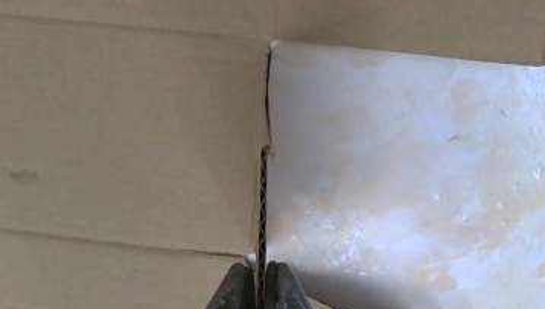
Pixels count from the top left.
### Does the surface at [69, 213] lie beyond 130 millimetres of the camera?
yes

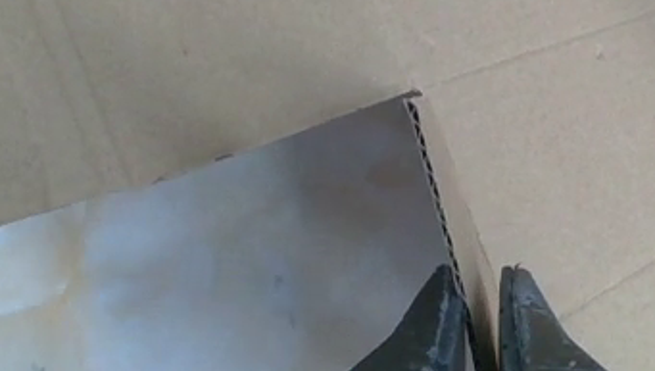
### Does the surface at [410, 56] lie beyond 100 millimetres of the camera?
yes

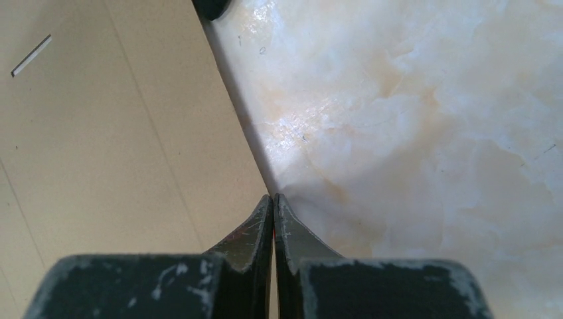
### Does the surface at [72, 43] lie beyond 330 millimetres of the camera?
no

